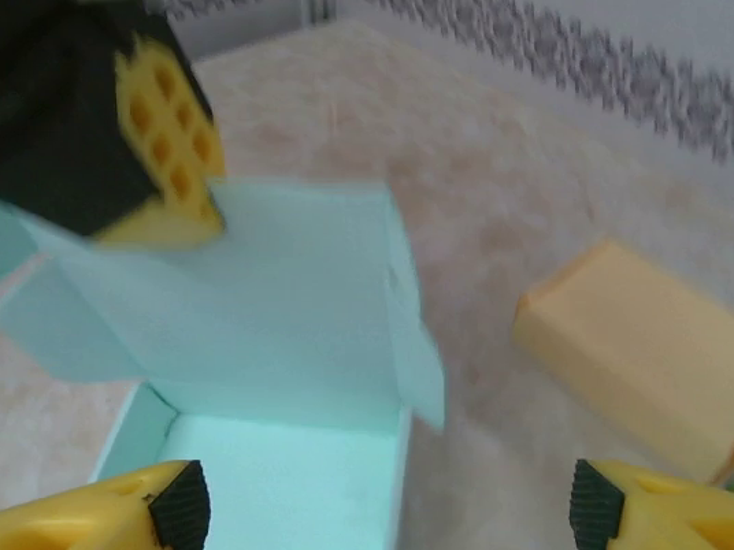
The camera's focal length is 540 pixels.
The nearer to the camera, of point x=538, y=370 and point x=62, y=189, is point x=62, y=189.
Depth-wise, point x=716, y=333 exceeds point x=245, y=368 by 5.9 cm.
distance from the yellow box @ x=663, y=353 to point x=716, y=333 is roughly 4.4 cm
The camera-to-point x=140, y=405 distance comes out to 30.0 cm.
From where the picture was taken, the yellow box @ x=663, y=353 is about 32.2 cm away.
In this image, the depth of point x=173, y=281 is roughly 22.3 cm.
